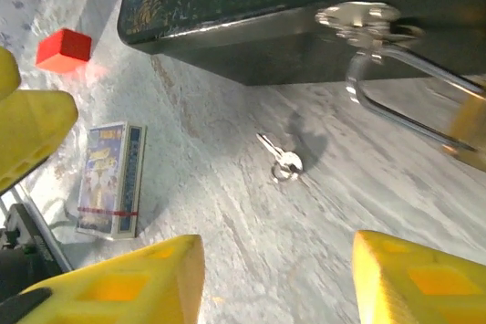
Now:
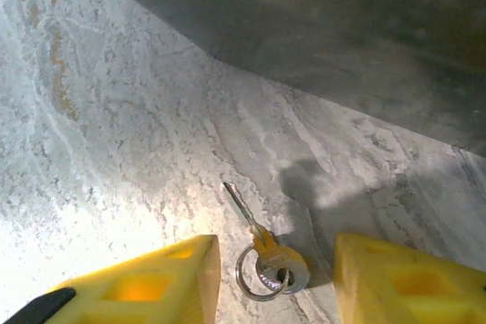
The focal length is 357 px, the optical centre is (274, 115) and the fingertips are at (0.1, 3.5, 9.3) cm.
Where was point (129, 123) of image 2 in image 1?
[219, 129]
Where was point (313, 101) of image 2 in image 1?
[288, 87]
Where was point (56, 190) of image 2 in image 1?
[196, 171]
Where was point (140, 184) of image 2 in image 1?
[229, 154]
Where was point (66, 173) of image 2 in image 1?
[199, 162]
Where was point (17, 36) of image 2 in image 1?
[170, 111]
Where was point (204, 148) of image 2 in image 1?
[251, 127]
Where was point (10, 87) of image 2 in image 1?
[171, 134]
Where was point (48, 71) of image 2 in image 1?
[184, 121]
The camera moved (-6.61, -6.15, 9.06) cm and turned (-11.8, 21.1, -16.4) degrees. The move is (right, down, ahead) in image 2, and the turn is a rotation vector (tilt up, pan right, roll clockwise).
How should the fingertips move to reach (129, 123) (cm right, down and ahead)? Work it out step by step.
Match in image 1: (219, 129)
Lens distortion: small
Corrected for the turn = (219, 129) rotated by (11.8, -21.1, 16.4) degrees = (77, 12)
Disparity in y = 12 - 123 = -111 px
Pixels from centre = 12 - 115 = -103 px
Depth = (focal length * move down - pixels from centre * move ahead) / disparity = (357 * (-6.15) - (-103) * 9.06) / (-111) = (-2195.55 - (-933.18)) / (-111) = -1262.37 / (-111) = 11.4 cm
Right of the camera = (x - centre x) * depth / focal length = (129 - 274) * 11.4 / 357 = -4.6 cm
Down from the camera = (y - centre y) * depth / focal length = (123 - 115) * 11.4 / 357 = 0.3 cm
From the fingertips = (right, down, depth) - fingertips = (-4.6, 0.3, 11.4) - (0.1, 3.5, 9.3) = (-4.7, -3.2, 2.1) cm
Between the fingers? no
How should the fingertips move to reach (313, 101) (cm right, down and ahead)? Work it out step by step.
Match in image 1: (288, 87)
Lens distortion: small
Corrected for the turn = (288, 87) rotated by (11.8, -21.1, 16.4) degrees = (171, -7)
Disparity in x = 171 - 313 = -142 px
Pixels from centre = 171 - 274 = -103 px
Depth = (focal length * move right - pixels from centre * move ahead) / disparity = (357 * (-6.61) - (-103) * 9.06) / (-142) = (-2359.77 - (-933.18)) / (-142) = -1426.59 / (-142) = 10.0 cm
Right of the camera = (x - centre x) * depth / focal length = (313 - 274) * 10.0 / 357 = 1.1 cm
Down from the camera = (y - centre y) * depth / focal length = (101 - 115) * 10.0 / 357 = -0.4 cm
From the fingertips = (right, down, depth) - fingertips = (1.1, -0.4, 10.0) - (0.1, 3.5, 9.3) = (1.0, -3.9, 0.7) cm
Between the fingers? no
